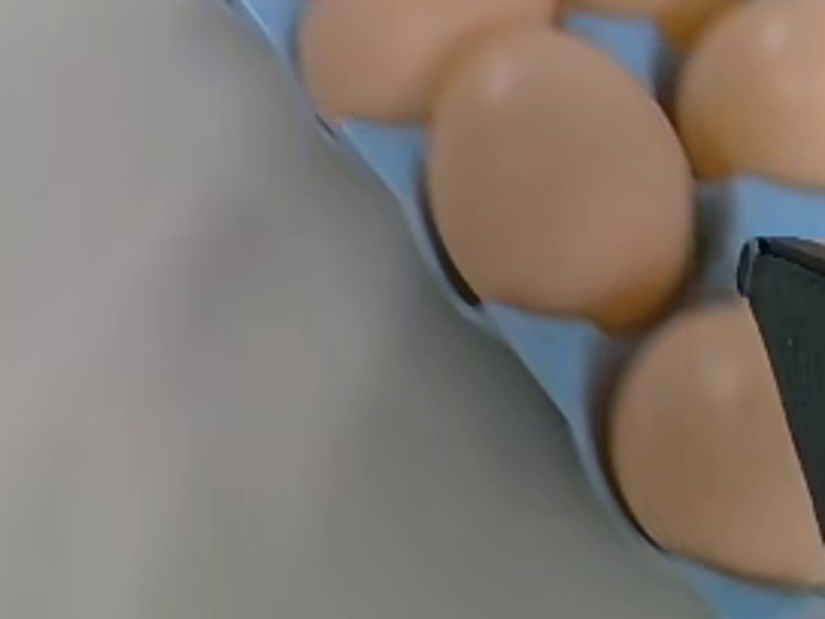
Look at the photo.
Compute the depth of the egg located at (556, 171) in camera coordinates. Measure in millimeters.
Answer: 184 mm
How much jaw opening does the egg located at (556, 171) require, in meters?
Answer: 0.041 m
